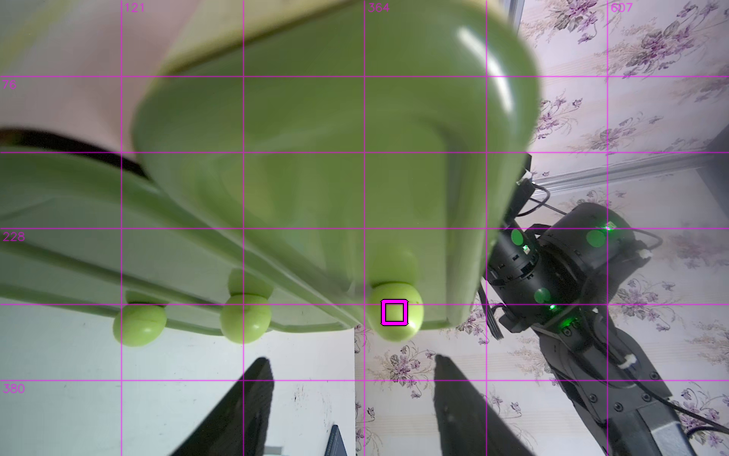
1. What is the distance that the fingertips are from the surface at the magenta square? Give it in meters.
0.023 m
